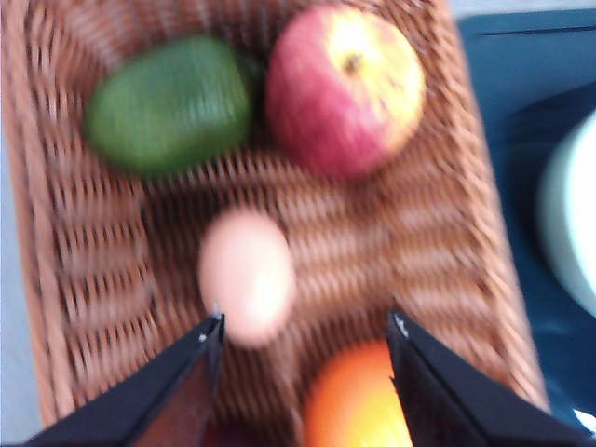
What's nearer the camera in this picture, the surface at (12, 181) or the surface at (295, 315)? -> surface at (12, 181)
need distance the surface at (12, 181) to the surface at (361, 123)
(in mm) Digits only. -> 139
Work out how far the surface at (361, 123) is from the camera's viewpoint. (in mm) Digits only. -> 172
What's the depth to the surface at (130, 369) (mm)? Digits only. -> 191
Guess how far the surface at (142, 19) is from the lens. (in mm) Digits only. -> 204
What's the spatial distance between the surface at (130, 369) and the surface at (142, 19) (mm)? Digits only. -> 164
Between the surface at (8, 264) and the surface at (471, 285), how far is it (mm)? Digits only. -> 231
